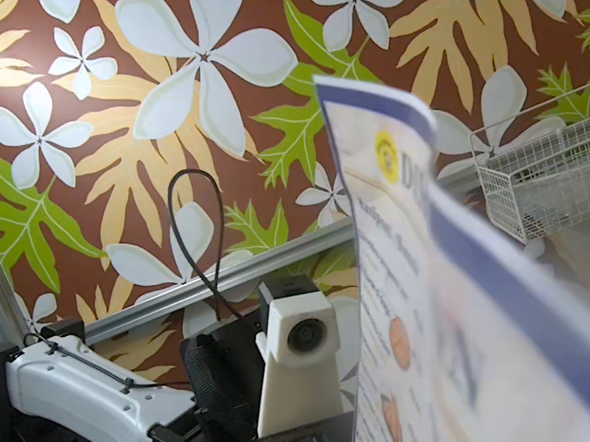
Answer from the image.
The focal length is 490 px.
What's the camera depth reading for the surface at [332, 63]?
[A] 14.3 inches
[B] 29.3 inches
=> B
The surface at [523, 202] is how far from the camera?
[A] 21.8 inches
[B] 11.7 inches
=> A
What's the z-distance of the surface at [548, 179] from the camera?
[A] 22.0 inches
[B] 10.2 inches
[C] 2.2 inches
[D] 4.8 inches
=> A
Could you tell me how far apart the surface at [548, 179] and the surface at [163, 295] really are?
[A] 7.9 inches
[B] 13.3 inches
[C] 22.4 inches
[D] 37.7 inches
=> C
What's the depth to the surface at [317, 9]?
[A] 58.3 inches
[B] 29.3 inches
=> B
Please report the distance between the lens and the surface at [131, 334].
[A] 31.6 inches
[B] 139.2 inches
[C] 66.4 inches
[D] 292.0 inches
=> A
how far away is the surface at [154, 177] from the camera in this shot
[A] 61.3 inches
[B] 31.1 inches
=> B
